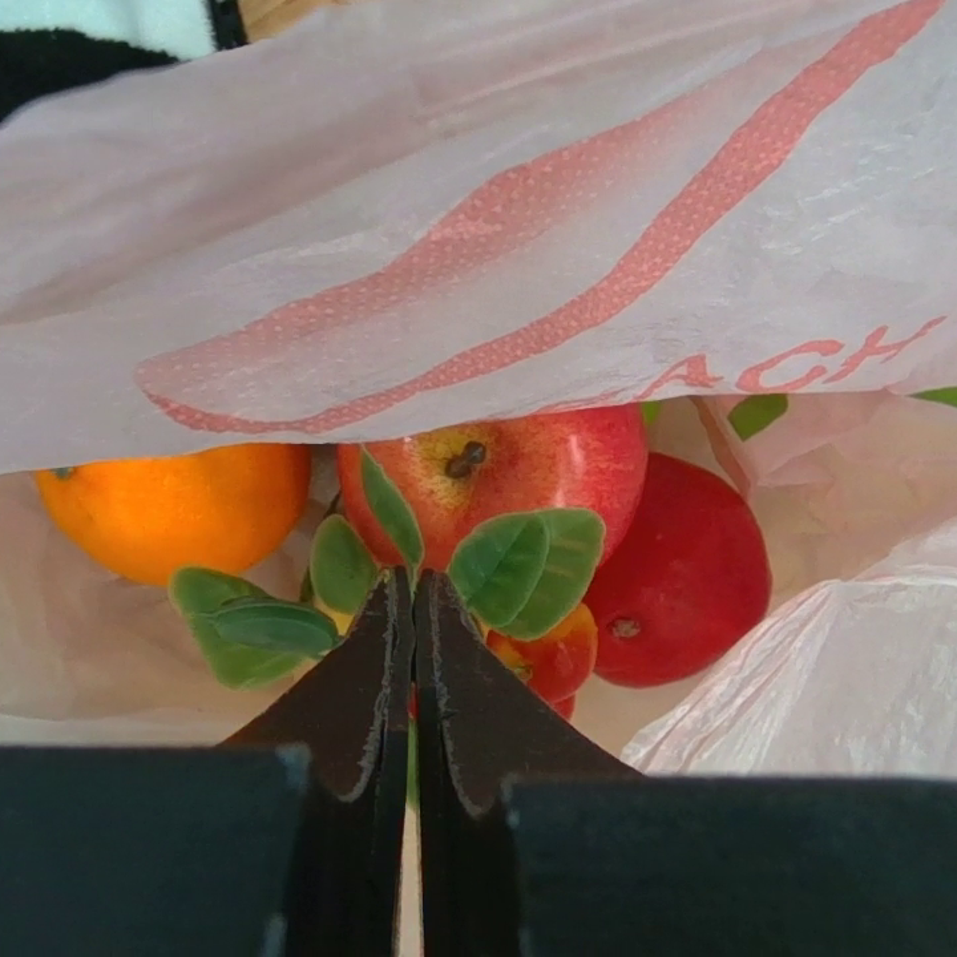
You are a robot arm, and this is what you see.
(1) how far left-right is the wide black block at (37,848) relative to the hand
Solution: Left by 1.2 centimeters
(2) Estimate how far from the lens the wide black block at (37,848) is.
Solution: About 3.1 centimeters
